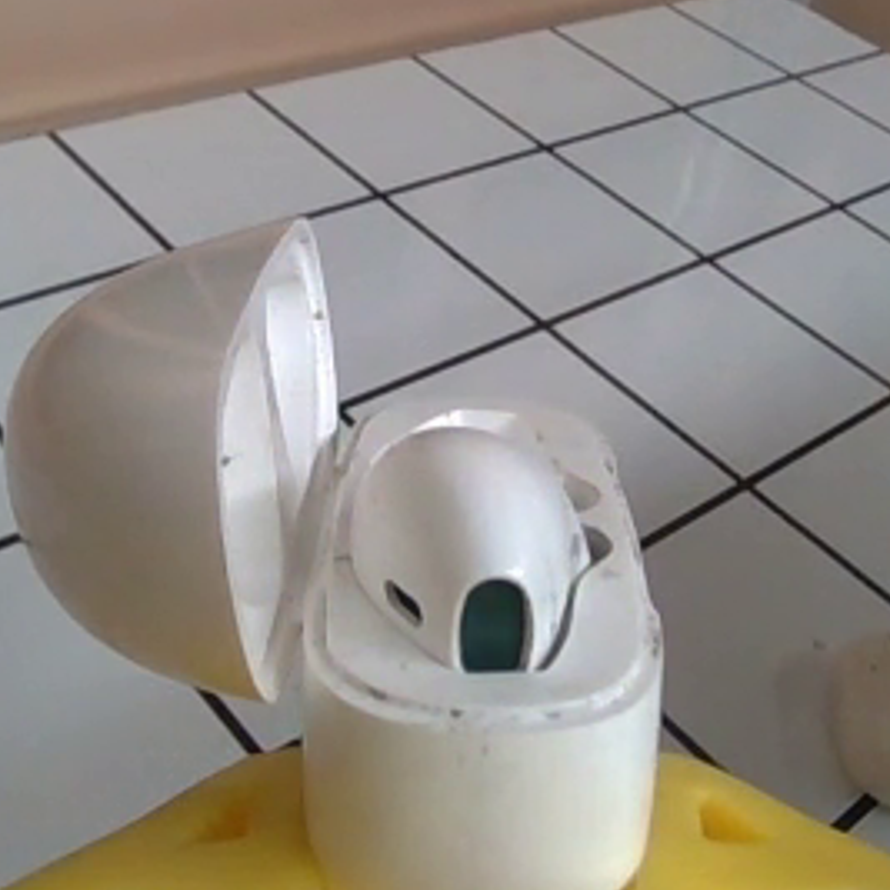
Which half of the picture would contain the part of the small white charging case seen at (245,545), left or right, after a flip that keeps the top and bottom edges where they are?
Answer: right
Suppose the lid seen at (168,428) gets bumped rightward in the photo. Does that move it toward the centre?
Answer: yes
